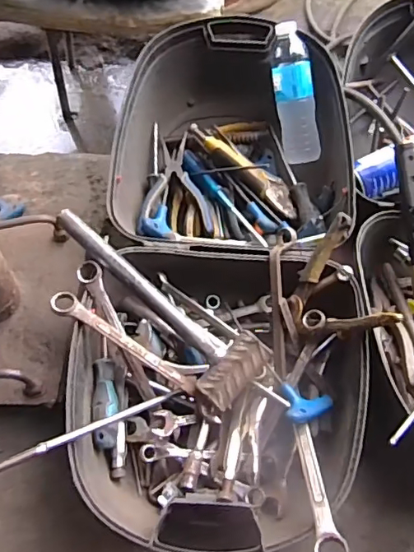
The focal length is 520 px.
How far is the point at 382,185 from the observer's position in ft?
2.783

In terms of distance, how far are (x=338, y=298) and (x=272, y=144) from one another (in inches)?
13.88

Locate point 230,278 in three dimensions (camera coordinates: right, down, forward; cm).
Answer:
(3.7, 0.4, 78.6)

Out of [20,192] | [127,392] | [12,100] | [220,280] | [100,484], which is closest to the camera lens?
[100,484]

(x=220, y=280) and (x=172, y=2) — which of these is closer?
(x=220, y=280)

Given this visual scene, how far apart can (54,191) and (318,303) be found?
1.801 ft

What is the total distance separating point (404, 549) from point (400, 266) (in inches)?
15.67

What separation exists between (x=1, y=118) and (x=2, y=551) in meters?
1.029

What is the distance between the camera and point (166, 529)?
570mm

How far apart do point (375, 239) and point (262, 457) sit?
1.228ft

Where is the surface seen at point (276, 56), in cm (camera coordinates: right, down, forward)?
(11.4, -35.1, 83.3)

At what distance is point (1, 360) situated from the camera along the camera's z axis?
725 millimetres

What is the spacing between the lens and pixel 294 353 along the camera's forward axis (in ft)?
2.250

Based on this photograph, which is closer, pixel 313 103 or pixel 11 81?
pixel 313 103

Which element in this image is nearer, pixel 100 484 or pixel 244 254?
pixel 100 484

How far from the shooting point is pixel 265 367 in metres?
0.677

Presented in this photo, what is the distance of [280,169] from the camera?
910 mm

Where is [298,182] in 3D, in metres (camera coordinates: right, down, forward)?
(0.158, -0.160, 0.880)

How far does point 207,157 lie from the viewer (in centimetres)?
89.6

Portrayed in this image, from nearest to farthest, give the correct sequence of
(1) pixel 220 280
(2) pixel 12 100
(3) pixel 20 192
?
1. (1) pixel 220 280
2. (3) pixel 20 192
3. (2) pixel 12 100

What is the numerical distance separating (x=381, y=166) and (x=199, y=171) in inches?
11.85

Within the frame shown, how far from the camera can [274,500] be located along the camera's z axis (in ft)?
2.099

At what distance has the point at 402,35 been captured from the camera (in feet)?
2.903
